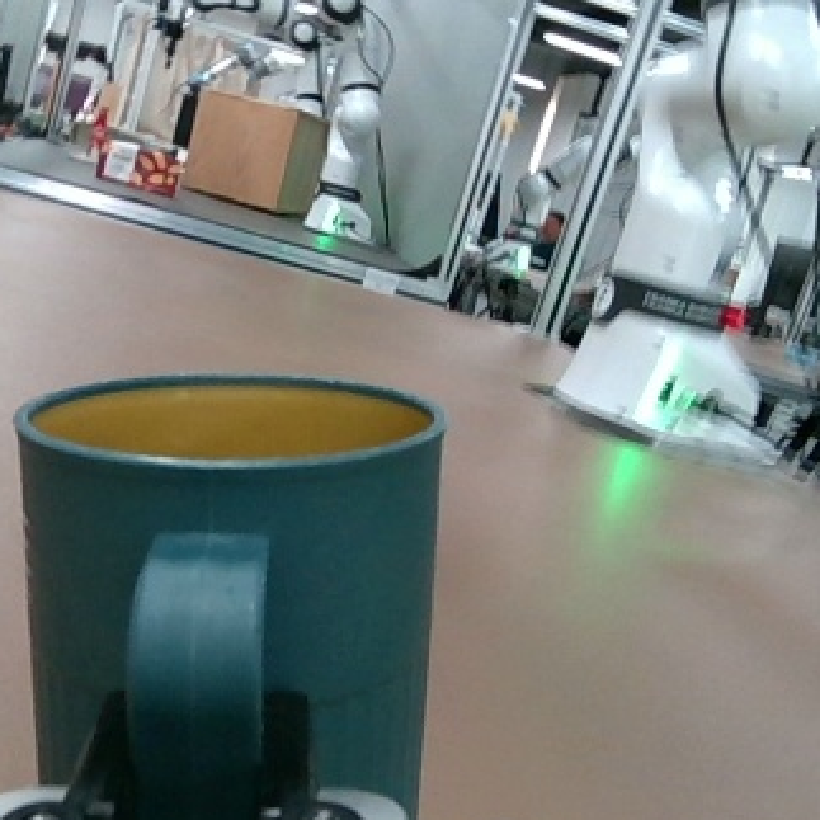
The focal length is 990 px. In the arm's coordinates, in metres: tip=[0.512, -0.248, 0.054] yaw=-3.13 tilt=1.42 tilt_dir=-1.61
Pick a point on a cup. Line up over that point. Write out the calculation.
Cup: pixel (293, 481)
Where the gripper would land: (203, 749)
Offset right in the image ≈ 0.002 m
Offset up in the image ≈ -0.002 m
Image right, in the arm's axes = (cos(yaw), sin(yaw)) = (cos(-3.13), sin(-3.13)) = (-1.000, -0.012)
Image up, in the arm's axes = (-sin(yaw), cos(yaw)) = (0.012, -1.000)
Move = offset right · image right + offset up · image up = 0.002 · (-1.000, -0.012) + (-0.002) · (0.012, -1.000) = (-0.002, 0.002) m
Target = tip + move = (0.512, -0.248) + (-0.002, 0.002) = (0.510, -0.246) m
Distance to move = √((-0.002)² + 0.002²) = 0.003 m
Already lined up (within 0.02 m)? 0.003 < 0.02, so yes
